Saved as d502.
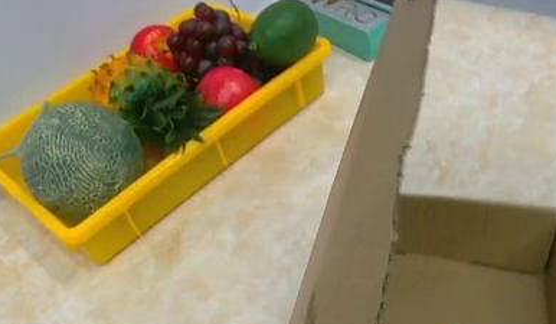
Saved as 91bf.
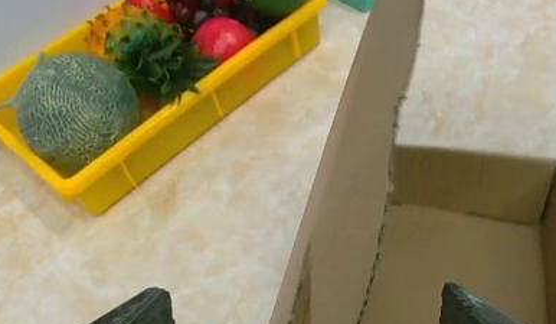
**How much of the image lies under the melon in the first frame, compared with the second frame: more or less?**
less

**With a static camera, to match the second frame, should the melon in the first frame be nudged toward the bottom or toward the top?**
toward the top

